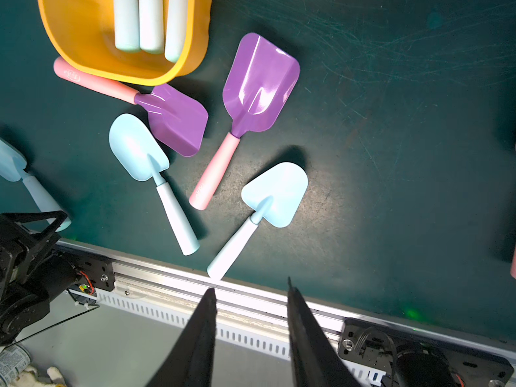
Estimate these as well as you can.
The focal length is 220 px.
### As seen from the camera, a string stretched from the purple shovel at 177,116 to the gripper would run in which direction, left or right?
right

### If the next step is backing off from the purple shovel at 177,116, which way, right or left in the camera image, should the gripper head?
right

